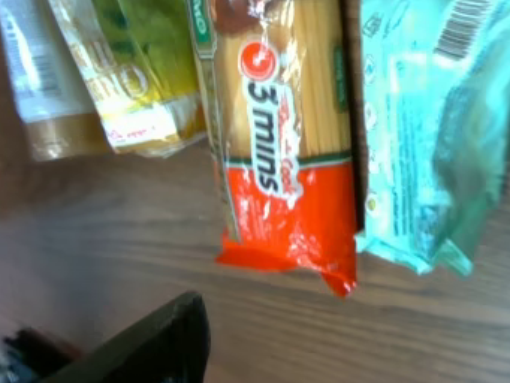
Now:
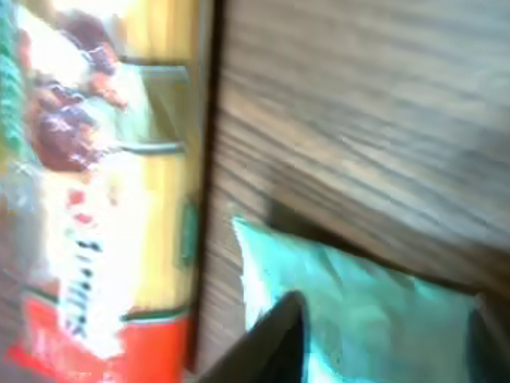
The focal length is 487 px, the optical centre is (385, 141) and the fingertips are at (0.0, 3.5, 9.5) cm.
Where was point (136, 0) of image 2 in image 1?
out of view
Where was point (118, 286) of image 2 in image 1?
[294, 128]
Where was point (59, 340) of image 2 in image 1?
[256, 199]
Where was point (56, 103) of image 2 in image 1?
out of view
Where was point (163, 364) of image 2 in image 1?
[336, 205]
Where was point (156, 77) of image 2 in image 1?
out of view
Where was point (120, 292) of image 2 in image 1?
[295, 134]
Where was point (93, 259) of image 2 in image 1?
[272, 111]
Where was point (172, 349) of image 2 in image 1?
[342, 191]
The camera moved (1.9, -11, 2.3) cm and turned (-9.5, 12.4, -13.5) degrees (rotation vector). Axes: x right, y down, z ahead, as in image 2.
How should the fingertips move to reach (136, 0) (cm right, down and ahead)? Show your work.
Same point in image 1: out of view, so can't triangulate
Depth by eye ≈ 13.9 cm
Right of the camera = (x − centre x) × depth / focal length = (136 − 385) × 13.9 / 487 = -7.1 cm
Down from the camera = (y − centre y) × depth / focal length = (0 − 141) × 13.9 / 487 = -4.0 cm
From the fingertips = (right, down, depth) − fingertips = (-7.1, -4.0, 13.9) − (0.0, 3.5, 9.5) = (-7.1, -7.5, 4.4) cm
Between the fingers? no
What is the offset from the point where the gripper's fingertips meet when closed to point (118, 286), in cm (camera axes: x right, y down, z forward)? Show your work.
Same point in image 1: (294, 128)
Lens distortion: small
With the camera's turn undone = (294, 128) rotated by (9.5, -12.4, 13.5) degrees = (192, 7)
Shift in y = 7 − 286 = -279 px
Pixels from centre = 7 − 141 = -134 px
Depth = (focal length × move down − pixels from centre × move ahead) / shift = (487 × (-11) − (-134) × 2.3) / (-279) = (-5357 − (-308.2)) / (-279) = -5048.8 / (-279) = 18.1 cm
Right of the camera = (x − centre x) × depth / focal length = (118 − 385) × 18.1 / 487 = -9.9 cm
Down from the camera = (y − centre y) × depth / focal length = (286 − 141) × 18.1 / 487 = 5.4 cm
From the fingertips = (right, down, depth) − fingertips = (-9.9, 5.4, 18.1) − (0.0, 3.5, 9.5) = (-9.9, 1.9, 8.6) cm
Between the fingers? no
